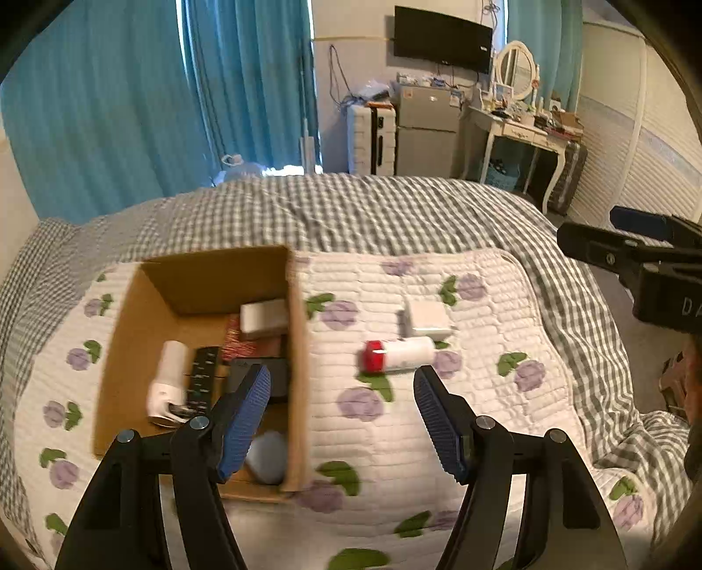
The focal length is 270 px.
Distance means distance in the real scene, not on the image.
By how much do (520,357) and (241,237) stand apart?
0.431 meters

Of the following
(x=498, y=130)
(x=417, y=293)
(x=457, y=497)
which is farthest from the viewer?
(x=498, y=130)

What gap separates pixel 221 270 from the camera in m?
0.264

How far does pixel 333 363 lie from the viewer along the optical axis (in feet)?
0.956

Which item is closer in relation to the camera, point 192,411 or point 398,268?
point 192,411

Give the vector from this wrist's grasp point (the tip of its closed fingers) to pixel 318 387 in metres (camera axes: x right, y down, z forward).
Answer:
(-0.022, 0.058, 0.142)

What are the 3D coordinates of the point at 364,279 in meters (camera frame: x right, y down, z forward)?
(0.032, -0.026, 0.356)

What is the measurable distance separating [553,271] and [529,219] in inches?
5.82

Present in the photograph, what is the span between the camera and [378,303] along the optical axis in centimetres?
34.5

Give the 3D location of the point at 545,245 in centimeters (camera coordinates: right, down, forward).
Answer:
(34.1, -9.0, 34.7)

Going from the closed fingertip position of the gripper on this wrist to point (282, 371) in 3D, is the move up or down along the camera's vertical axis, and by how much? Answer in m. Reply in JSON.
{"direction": "down", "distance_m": 0.034}

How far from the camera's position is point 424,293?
35.8 cm

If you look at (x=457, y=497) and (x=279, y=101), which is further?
(x=279, y=101)

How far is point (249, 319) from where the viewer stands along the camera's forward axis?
0.939 ft

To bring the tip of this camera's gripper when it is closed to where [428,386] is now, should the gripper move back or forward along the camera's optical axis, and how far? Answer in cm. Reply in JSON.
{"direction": "back", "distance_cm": 3.4}

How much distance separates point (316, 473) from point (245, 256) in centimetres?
22.3

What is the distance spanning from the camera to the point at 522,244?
355 millimetres

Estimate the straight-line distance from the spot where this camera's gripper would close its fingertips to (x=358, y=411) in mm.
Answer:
151

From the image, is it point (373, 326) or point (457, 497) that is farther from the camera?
point (373, 326)

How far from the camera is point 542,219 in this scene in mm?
398

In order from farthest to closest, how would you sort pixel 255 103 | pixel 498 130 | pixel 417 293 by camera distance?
pixel 255 103, pixel 498 130, pixel 417 293

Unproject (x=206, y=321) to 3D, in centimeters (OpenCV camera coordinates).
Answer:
(-17.2, 2.9, 31.8)

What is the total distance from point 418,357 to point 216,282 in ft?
0.782

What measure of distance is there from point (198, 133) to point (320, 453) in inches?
86.59

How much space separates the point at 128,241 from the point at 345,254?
1.433 feet

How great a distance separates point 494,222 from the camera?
1.336 feet

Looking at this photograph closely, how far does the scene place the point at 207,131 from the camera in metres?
1.651
